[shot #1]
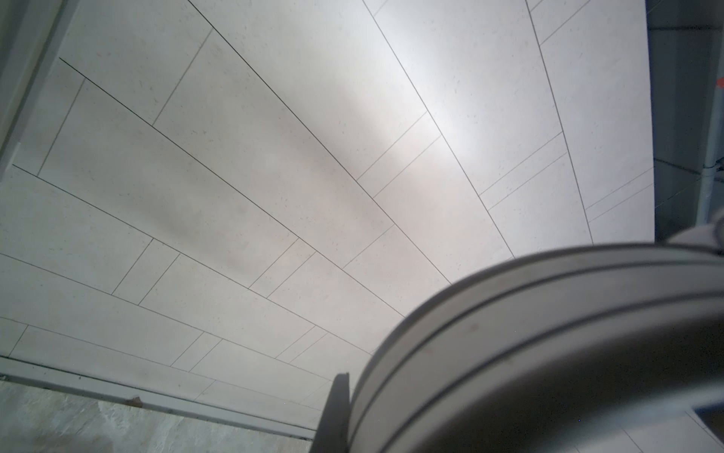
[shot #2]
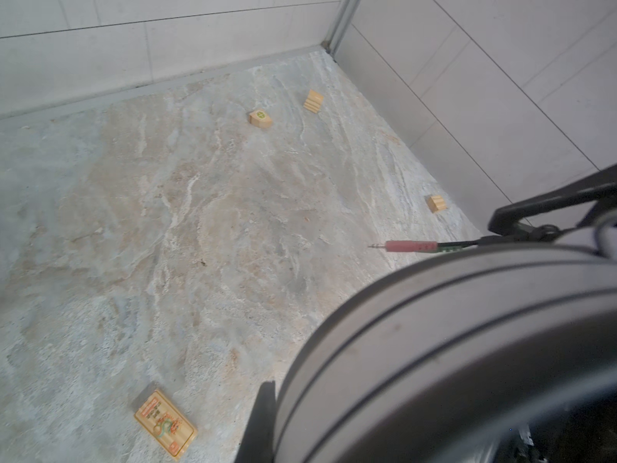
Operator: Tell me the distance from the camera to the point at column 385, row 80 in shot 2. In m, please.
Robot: Around 0.668 m.
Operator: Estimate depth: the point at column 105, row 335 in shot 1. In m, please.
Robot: 0.433 m from the camera.
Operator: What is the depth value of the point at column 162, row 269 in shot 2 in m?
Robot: Estimated at 0.300 m.
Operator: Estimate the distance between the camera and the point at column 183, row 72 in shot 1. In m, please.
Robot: Roughly 0.259 m from the viewpoint.
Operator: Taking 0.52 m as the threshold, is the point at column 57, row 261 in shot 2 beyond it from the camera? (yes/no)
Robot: No.
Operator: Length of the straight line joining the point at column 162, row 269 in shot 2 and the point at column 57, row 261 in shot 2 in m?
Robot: Around 0.110 m, point to point.
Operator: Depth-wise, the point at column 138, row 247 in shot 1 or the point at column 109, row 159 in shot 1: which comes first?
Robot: The point at column 109, row 159 in shot 1.
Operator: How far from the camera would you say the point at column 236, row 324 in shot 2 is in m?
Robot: It's roughly 0.312 m from the lens.
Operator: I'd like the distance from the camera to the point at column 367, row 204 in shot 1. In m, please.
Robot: Approximately 0.380 m.
